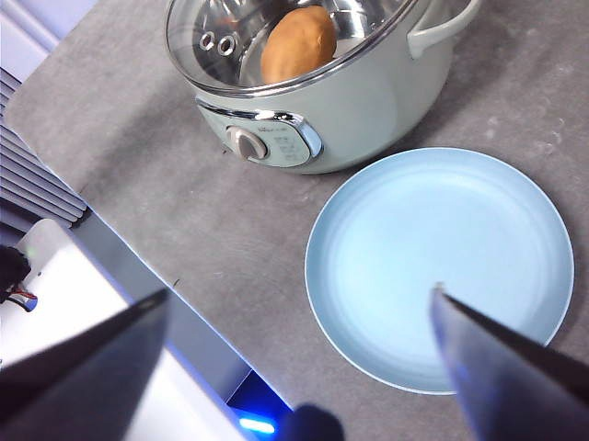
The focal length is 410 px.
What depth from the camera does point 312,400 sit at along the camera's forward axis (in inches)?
13.28

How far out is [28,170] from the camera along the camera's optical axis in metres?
1.33

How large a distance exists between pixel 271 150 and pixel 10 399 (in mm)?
302

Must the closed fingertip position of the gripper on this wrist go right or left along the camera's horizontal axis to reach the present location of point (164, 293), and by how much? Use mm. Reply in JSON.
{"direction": "left", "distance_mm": 41}

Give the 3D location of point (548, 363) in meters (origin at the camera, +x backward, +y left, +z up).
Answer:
(-0.088, -0.052, -0.030)

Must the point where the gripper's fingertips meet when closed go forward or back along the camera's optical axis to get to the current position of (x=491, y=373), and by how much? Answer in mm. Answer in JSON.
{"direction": "back", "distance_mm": 34}

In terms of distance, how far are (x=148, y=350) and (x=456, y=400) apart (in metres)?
0.26

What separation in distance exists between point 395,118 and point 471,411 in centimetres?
28.2

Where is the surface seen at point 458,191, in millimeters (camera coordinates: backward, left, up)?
(-361, -136, 24)

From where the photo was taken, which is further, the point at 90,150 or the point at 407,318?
the point at 90,150

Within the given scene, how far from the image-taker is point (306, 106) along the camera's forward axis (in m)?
0.31

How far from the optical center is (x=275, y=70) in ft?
1.19

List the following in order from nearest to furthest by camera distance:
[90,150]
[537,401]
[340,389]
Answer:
[537,401] < [340,389] < [90,150]

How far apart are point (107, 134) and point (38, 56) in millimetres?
961

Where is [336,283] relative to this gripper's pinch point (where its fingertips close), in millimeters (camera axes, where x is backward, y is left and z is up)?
(-231, -30, -31)

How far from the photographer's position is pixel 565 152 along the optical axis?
347mm

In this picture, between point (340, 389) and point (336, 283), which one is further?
point (336, 283)

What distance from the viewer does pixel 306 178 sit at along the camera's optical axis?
429 mm

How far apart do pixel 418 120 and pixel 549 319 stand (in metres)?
0.19

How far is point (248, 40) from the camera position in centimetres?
42.7

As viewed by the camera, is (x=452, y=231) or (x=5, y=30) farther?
(x=5, y=30)

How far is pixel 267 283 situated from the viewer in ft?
1.30

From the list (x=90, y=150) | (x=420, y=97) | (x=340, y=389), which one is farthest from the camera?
(x=90, y=150)

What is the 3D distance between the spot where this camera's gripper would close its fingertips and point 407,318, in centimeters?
22.4

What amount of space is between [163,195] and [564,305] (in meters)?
0.41

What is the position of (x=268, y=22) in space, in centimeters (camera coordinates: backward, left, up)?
(-43.3, 3.5, 20.5)

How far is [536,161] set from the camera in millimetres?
353
